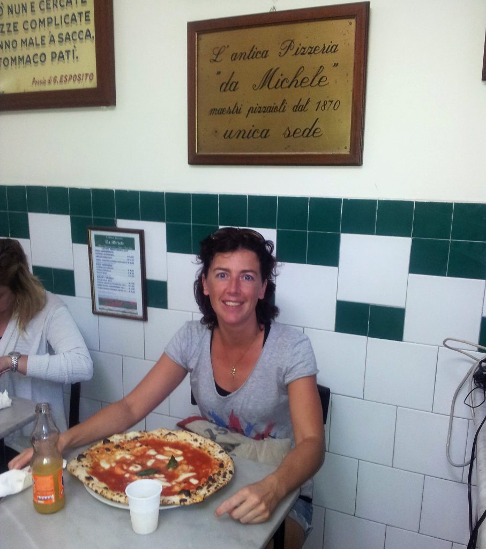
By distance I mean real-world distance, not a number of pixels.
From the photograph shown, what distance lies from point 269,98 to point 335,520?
1.65m

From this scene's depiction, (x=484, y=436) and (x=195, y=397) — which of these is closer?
(x=484, y=436)

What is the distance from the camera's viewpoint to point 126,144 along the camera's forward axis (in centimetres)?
206

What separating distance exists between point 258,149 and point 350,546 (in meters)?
1.59

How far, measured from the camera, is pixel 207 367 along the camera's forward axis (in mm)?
1636

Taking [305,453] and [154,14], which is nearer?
[305,453]

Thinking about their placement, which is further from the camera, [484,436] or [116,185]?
[116,185]

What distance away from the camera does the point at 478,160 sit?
1.52m

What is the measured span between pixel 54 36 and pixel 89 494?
6.22ft

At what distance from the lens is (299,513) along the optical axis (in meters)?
1.45

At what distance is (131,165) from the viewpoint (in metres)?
2.06

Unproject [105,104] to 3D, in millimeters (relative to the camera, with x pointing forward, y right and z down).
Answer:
(2039, -583, -720)

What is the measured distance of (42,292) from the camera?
1.95 metres

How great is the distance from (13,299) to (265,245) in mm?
1037

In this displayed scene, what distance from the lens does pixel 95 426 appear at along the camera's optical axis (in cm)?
140

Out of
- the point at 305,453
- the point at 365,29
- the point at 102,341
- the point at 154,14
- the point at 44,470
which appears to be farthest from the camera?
the point at 102,341

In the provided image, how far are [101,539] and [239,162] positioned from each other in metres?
1.31

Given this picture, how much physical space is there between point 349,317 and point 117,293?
1047mm

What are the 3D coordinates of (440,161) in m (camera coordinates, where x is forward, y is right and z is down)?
(1.57, 0.65, -0.37)

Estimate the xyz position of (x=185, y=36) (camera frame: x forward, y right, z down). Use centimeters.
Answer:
(186, -22, -92)

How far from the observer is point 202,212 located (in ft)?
6.37

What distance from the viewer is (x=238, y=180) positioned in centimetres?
186

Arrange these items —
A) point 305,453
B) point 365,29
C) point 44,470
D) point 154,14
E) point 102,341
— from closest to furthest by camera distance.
1. point 44,470
2. point 305,453
3. point 365,29
4. point 154,14
5. point 102,341
